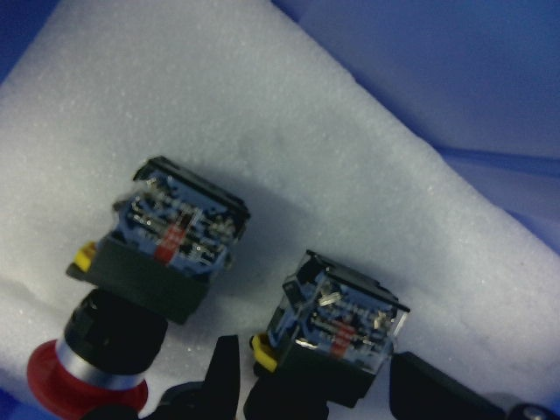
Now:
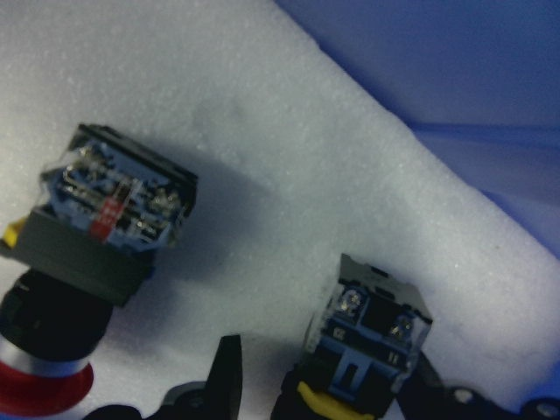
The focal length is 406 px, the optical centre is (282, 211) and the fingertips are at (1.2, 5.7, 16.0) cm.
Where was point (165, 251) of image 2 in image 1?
[221, 272]
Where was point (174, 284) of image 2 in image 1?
[219, 301]
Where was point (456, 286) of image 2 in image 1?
[482, 301]
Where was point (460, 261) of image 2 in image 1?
[487, 277]
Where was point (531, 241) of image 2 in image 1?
[554, 258]
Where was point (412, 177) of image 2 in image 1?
[441, 198]
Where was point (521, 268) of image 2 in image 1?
[545, 283]
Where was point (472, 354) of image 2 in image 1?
[498, 366]
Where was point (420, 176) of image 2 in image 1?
[449, 197]
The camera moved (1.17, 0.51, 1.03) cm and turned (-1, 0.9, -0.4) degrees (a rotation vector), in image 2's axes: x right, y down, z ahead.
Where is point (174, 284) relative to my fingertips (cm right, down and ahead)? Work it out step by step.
In image 1: (219, 301)
Lens distortion: small
Corrected for the turn = (219, 301) rotated by (1, -0.9, 0.4) degrees = (212, 293)
Parallax in x = 212 - 174 = 38 px
Pixels from centre = 212 - 282 = -70 px
Depth = (focal length * move right - pixels from centre * move ahead) / parallax = (406 * 1.17 - (-70) * 1.03) / 38 = (475.02 - (-72.1)) / 38 = 547.12 / 38 = 14.4 cm
Right of the camera = (x - centre x) * depth / focal length = (174 - 282) * 14.4 / 406 = -3.8 cm
Down from the camera = (y - centre y) * depth / focal length = (284 - 211) * 14.4 / 406 = 2.6 cm
Offset = (right, down, depth) - fingertips = (-3.8, 2.6, 14.4) - (1.2, 5.7, 16.0) = (-5.0, -3.1, -1.6) cm
Between the fingers? no
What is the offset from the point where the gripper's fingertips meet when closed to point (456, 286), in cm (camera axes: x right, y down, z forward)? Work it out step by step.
In image 1: (482, 301)
Lens distortion: small
Corrected for the turn = (482, 301) rotated by (1, -0.9, 0.4) degrees = (473, 294)
Parallax in x = 473 - 456 = 17 px
Pixels from centre = 473 - 282 = 191 px
Depth = (focal length * move right - pixels from centre * move ahead) / parallax = (406 * 1.17 - 191 * 1.03) / 17 = (475.02 - 196.73) / 17 = 278.29 / 17 = 16.4 cm
Right of the camera = (x - centre x) * depth / focal length = (456 - 282) * 16.4 / 406 = 7.0 cm
Down from the camera = (y - centre y) * depth / focal length = (286 - 211) * 16.4 / 406 = 3.0 cm
Offset = (right, down, depth) - fingertips = (7.0, 3.0, 16.4) - (1.2, 5.7, 16.0) = (5.8, -2.7, 0.4) cm
Between the fingers? no
